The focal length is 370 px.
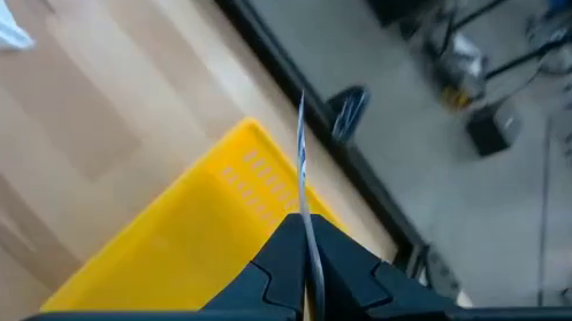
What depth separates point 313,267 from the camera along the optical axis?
0.09 meters

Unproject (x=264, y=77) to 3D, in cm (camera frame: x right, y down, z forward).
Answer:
(-2.0, -7.3, 33.5)

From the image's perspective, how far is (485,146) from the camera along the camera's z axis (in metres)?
2.62

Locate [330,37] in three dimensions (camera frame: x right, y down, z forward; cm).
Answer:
(22.8, -62.8, 194.2)

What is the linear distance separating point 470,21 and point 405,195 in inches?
61.77

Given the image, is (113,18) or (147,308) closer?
(147,308)

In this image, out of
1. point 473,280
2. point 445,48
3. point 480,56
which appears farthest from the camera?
point 480,56

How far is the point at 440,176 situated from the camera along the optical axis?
87.16 inches

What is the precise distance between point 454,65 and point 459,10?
423 mm

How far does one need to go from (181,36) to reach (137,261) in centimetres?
17.2

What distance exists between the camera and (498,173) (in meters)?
2.76

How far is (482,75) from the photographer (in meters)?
2.73

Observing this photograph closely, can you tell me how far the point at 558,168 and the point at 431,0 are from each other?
99.41 inches

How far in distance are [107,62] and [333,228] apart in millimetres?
211

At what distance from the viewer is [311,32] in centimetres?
183.7

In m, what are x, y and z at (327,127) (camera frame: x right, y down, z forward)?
(0.037, -0.030, 0.339)

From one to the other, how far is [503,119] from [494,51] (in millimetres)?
810

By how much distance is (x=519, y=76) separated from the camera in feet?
10.71

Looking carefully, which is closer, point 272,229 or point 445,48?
point 272,229

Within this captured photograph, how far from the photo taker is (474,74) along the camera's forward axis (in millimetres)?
2658

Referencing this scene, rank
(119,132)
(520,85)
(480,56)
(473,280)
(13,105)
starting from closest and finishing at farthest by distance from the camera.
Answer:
(13,105) → (119,132) → (473,280) → (480,56) → (520,85)

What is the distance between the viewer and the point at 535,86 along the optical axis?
353.4 cm

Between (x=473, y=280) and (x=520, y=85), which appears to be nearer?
(x=473, y=280)
